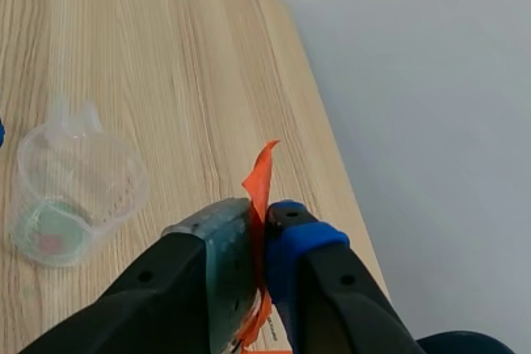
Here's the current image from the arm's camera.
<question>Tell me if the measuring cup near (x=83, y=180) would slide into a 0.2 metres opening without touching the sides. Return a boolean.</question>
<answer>True</answer>
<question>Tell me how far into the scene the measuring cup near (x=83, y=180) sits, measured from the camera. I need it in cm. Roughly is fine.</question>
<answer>Around 43 centimetres.</answer>
